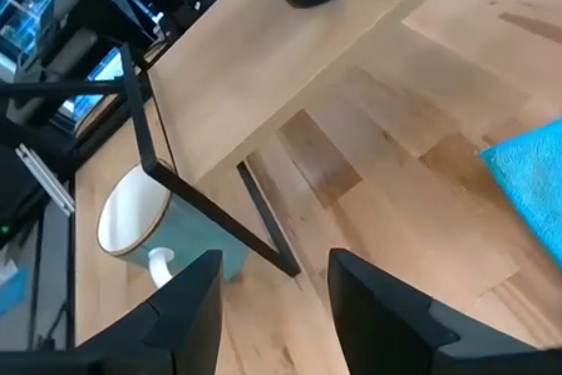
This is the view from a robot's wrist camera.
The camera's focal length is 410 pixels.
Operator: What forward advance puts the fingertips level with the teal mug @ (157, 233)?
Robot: Something like 7.9 inches.
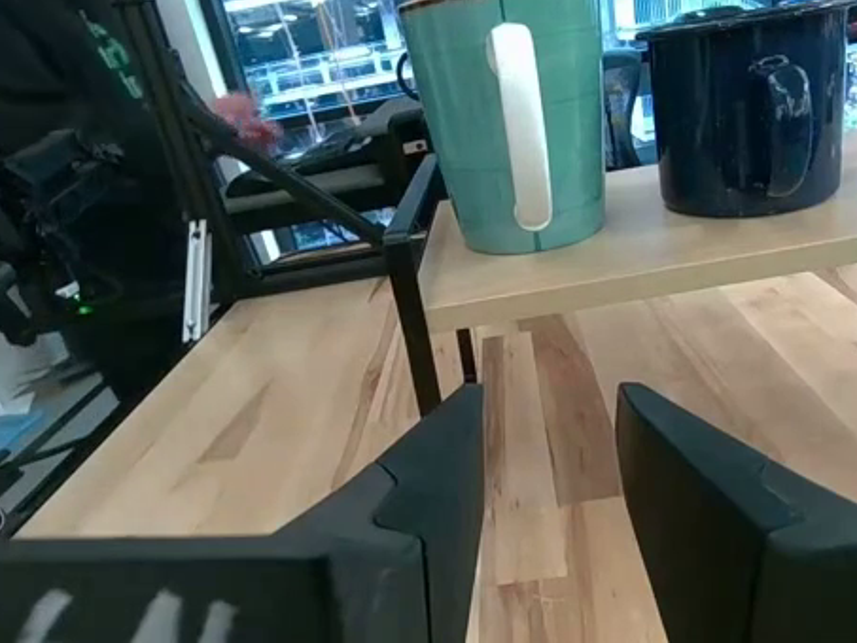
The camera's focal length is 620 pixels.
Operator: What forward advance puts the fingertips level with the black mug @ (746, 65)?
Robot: Something like 7.2 inches.
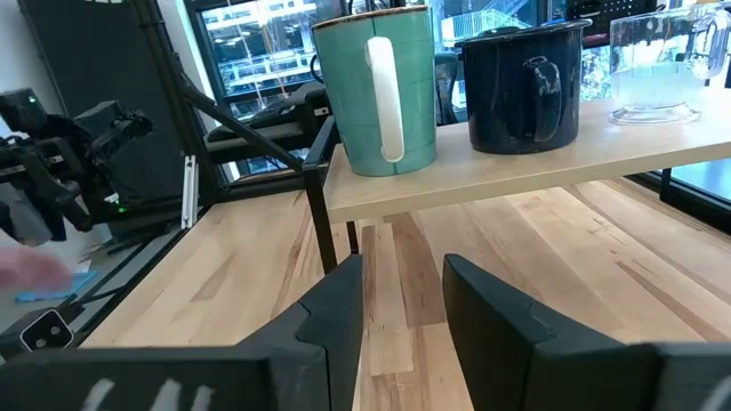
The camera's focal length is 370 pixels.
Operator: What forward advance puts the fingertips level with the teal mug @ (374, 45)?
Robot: Something like 6.5 inches.
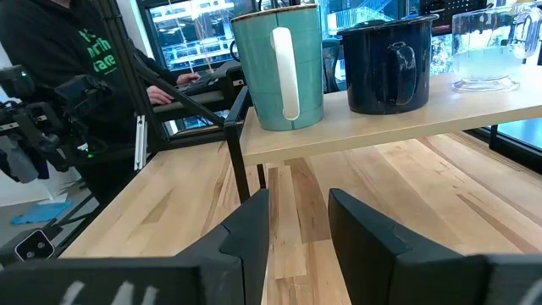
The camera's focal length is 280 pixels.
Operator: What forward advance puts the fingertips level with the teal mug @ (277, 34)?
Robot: Something like 6.5 inches.
